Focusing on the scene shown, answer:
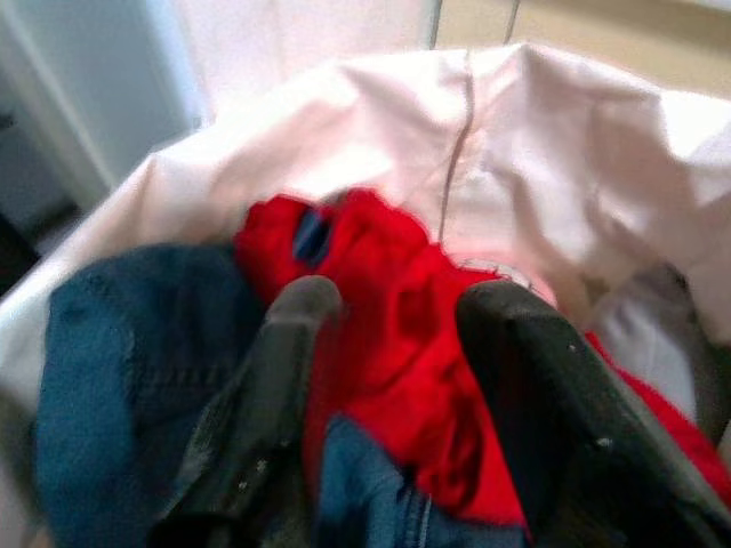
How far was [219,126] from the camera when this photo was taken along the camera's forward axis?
0.222 metres

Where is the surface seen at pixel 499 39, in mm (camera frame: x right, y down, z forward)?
(97, -160, 325)

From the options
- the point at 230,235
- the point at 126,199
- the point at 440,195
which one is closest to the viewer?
the point at 126,199

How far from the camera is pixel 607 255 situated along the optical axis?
27.9cm

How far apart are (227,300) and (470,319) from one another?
0.149 m

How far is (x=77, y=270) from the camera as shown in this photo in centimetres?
18.5

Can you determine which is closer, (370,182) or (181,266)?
(181,266)

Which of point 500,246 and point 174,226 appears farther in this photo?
point 500,246

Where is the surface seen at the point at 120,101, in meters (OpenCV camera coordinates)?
(-0.111, -0.076, 0.212)

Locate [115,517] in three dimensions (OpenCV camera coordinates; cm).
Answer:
(-8.1, 8.3, 15.3)

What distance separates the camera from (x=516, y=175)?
0.278 metres

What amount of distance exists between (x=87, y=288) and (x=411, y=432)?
141mm

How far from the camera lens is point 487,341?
0.270 ft

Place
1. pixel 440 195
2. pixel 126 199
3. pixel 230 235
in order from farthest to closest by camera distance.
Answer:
pixel 440 195
pixel 230 235
pixel 126 199

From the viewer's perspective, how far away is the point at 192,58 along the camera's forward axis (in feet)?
0.682

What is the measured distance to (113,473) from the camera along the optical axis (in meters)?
0.155

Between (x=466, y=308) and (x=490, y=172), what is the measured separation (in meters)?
0.207

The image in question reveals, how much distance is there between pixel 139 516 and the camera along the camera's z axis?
0.517 ft

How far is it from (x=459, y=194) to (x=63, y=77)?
0.737ft

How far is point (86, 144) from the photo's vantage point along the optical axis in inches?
10.37

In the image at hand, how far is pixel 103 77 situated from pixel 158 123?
29mm

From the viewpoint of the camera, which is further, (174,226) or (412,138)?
(412,138)

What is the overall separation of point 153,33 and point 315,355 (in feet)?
0.589
